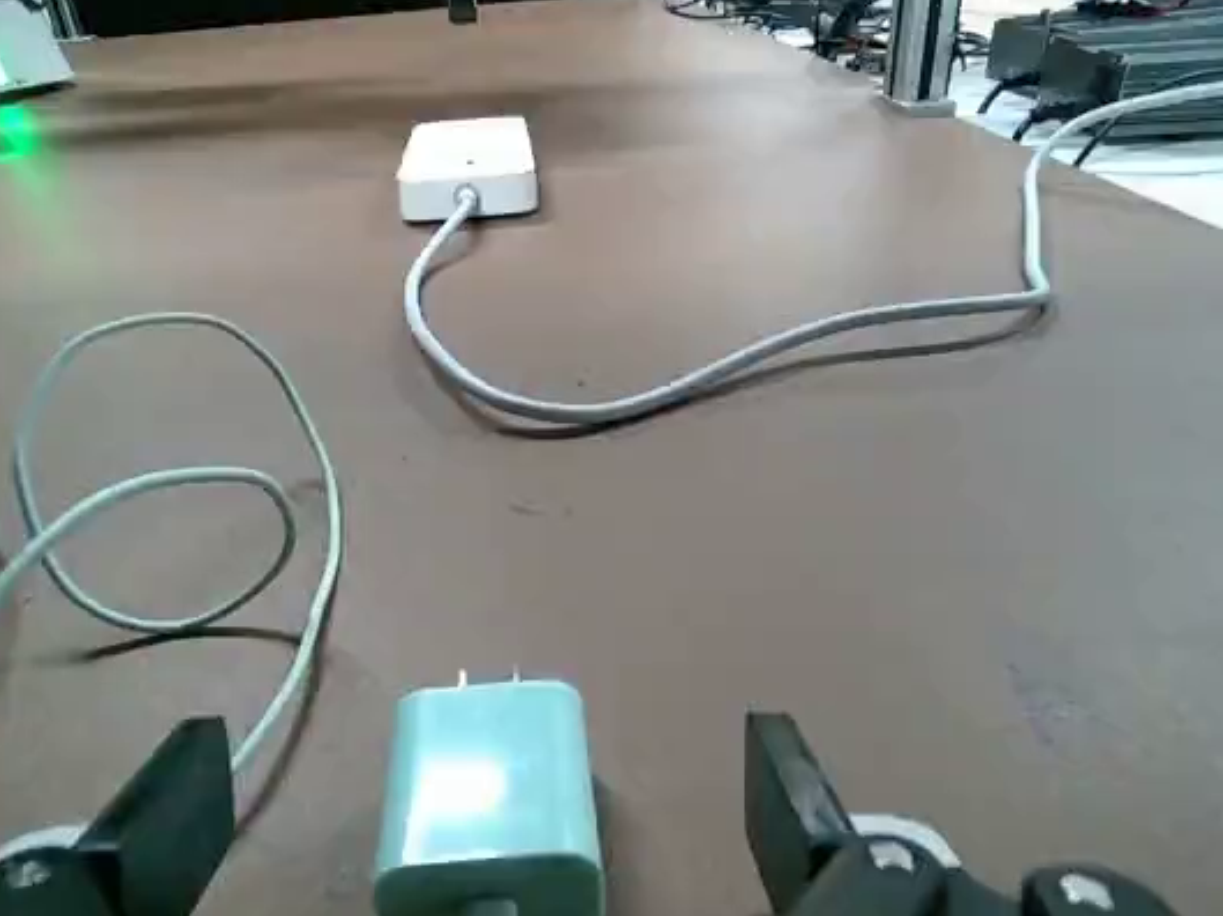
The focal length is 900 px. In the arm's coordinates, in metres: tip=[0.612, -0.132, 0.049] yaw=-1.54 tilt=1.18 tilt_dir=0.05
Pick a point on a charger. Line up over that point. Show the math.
Charger: at (493, 813)
Where the gripper would land: (506, 806)
Gap right in the picture ≈ -0.002 m
Gap up in the picture ≈ -0.001 m
Picture right, in the arm's axes = (cos(yaw), sin(yaw)) = (cos(-1.54), sin(-1.54)) = (0.031, -1.000)
Picture up, in the arm's axes = (-sin(yaw), cos(yaw)) = (1.000, 0.031)
Move = gap right × picture right + gap up × picture up = -0.002 × (0.031, -1.000) + (-0.001) × (1.000, 0.031) = (-0.001, 0.002) m
New position = tip + move = (0.612, -0.132) + (-0.001, 0.002) = (0.611, -0.130) m
Distance to move = √((-0.001)² + 0.002²) = 0.002 m
Lined up before the move (within 0.02 m)? 0.002 < 0.02, so yes
